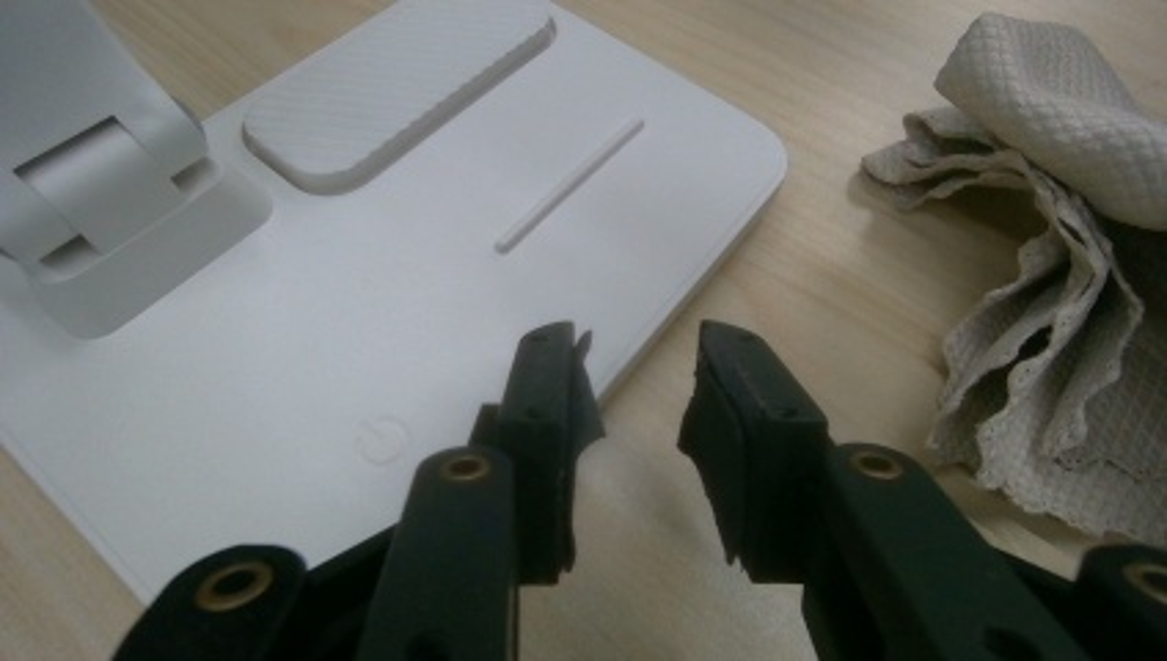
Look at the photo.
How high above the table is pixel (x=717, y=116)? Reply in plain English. It's 0.6 inches up.
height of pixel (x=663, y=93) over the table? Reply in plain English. Its height is 0.6 inches.
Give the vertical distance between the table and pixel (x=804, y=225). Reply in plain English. It's 0.0 inches up.
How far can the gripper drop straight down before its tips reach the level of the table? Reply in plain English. The tips are 1.0 inches up.
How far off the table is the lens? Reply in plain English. The camera is at 4.9 inches.
